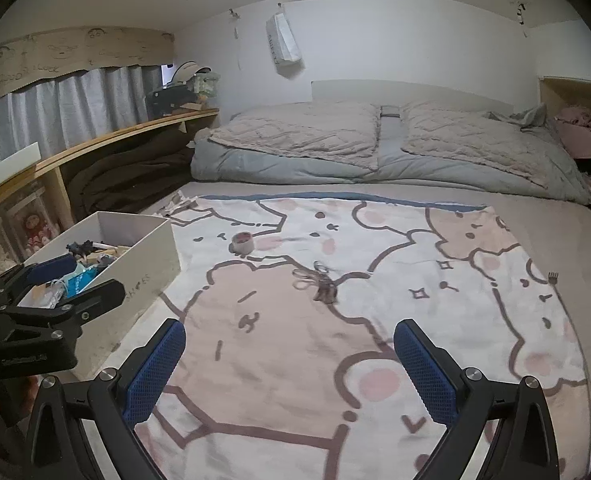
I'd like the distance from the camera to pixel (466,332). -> 25.1 centimetres
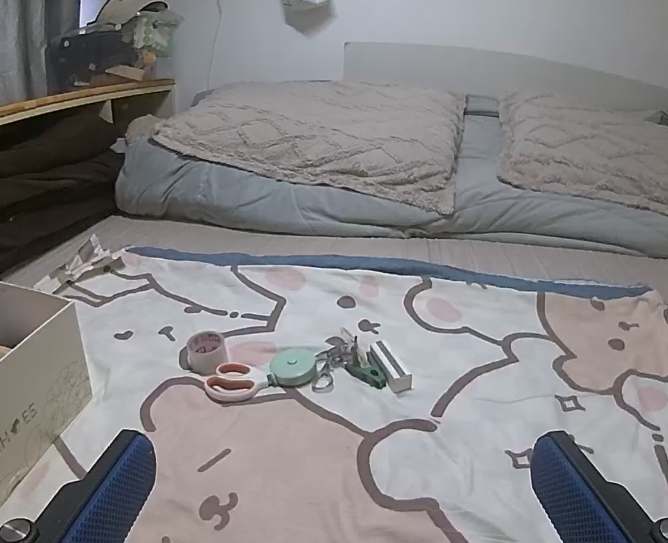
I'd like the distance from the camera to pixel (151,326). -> 54.6 centimetres
